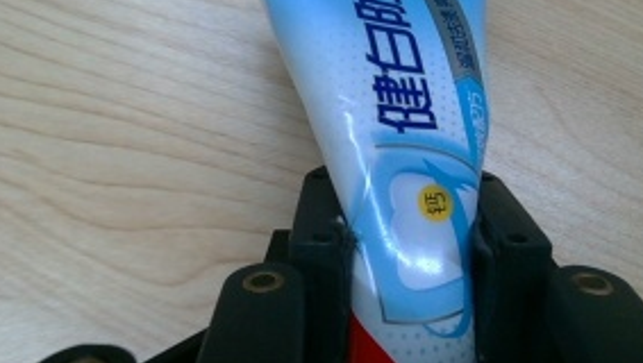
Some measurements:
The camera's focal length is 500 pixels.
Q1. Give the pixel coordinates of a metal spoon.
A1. metal spoon not found

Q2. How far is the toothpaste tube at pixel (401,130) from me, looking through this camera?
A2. 8.4 cm

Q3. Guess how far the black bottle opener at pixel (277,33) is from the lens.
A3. black bottle opener not found

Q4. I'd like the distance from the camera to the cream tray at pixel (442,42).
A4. no cream tray in this image

